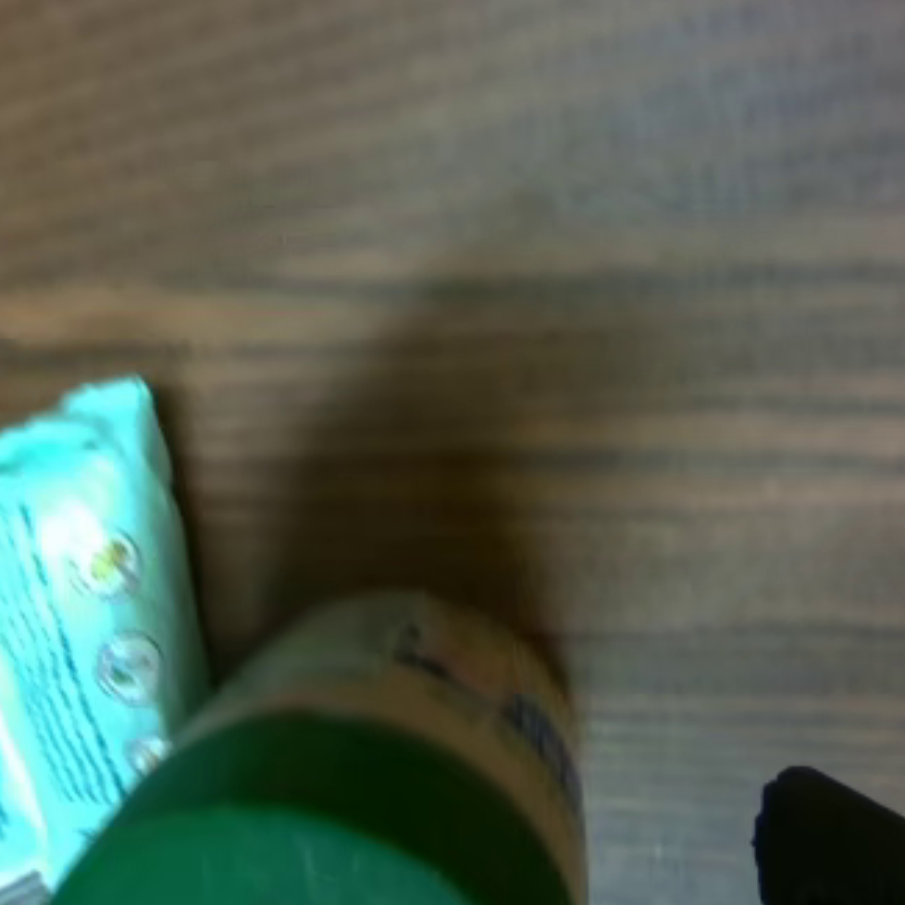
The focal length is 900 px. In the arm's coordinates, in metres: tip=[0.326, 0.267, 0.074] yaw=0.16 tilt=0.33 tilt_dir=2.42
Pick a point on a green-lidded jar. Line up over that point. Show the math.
Green-lidded jar: pixel (345, 842)
Spot straight below the gripper: (326, 809)
Gap right in the picture ≈ 0.003 m
Gap up in the picture ≈ 0.000 m
Picture right, in the arm's axes = (cos(yaw), sin(yaw)) = (cos(0.16), sin(0.16)) = (0.987, 0.159)
Picture up, in the arm's axes = (-sin(yaw), cos(yaw)) = (-0.159, 0.987)
Move = gap right × picture right + gap up × picture up = 0.003 × (0.987, 0.159) + 0.000 × (-0.159, 0.987) = (0.003, 0.000) m
Target = tip + move = (0.326, 0.267) + (0.003, 0.000) = (0.329, 0.267) m
Distance to move = √(0.003² + 0.000²) = 0.003 m
Lined up to begin with (within 0.02 m)? 0.003 < 0.02, so yes
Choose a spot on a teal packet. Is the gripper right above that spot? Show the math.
Teal packet: pixel (6, 556)
Spot straight below the gripper: (326, 809)
Gap right in the picture ≈ -0.069 m
Gap up in the picture ≈ 0.010 m
Picture right, in the arm's axes = (cos(yaw), sin(yaw)) = (cos(0.16), sin(0.16)) = (0.987, 0.159)
Picture up, in the arm's axes = (-sin(yaw), cos(yaw)) = (-0.159, 0.987)
Move = gap right × picture right + gap up × picture up = -0.069 × (0.987, 0.159) + 0.010 × (-0.159, 0.987) = (-0.070, -0.001) m
Target = tip + move = (0.326, 0.267) + (-0.070, -0.001) = (0.256, 0.266) m
Distance to move = √((-0.070)² + (-0.001)²) = 0.070 m
Lined up (within 0.02 m)? 0.070 ≥ 0.02, so no
